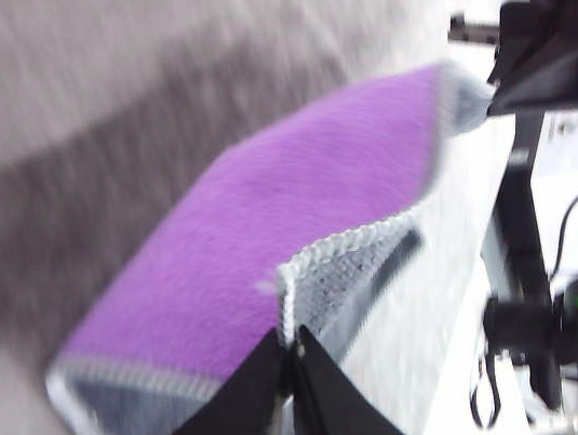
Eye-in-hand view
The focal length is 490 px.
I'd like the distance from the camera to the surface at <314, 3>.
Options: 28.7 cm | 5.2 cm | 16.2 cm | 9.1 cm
28.7 cm

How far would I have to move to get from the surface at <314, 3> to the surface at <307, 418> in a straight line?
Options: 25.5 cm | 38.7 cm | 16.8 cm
25.5 cm

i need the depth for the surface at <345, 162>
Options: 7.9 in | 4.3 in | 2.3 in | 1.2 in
7.9 in

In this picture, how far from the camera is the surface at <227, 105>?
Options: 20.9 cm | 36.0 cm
20.9 cm

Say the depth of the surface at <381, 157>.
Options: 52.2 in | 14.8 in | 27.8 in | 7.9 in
7.9 in

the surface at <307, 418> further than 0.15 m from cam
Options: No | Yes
No

